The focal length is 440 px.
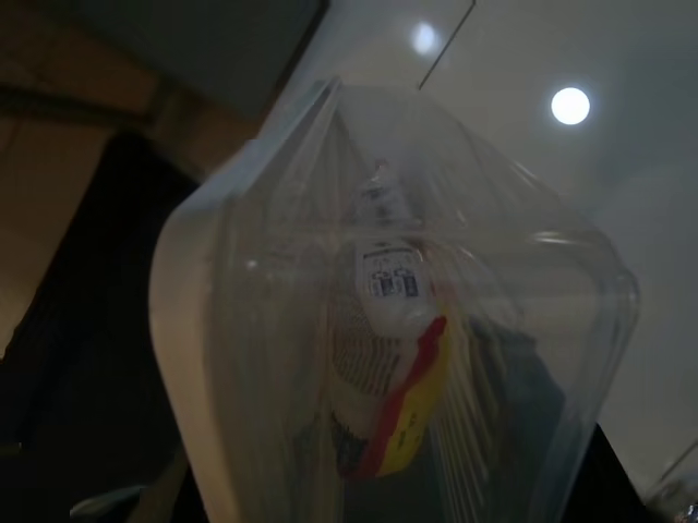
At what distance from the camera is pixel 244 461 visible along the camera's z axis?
0.217 ft

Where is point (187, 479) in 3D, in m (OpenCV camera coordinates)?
(-0.022, 0.031, 0.061)

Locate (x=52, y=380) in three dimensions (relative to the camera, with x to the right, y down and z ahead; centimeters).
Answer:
(-46.0, 19.3, 68.2)

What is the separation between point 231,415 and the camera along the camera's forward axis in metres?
0.077

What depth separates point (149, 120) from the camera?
0.747m

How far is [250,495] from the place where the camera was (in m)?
0.066

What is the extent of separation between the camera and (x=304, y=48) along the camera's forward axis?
2.248ft

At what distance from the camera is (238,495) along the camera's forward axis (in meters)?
0.064

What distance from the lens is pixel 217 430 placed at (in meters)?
0.069

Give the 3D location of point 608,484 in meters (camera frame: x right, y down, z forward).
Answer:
(0.038, 0.033, 0.064)

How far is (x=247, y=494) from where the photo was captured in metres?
0.065

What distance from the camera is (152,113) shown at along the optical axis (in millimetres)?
749
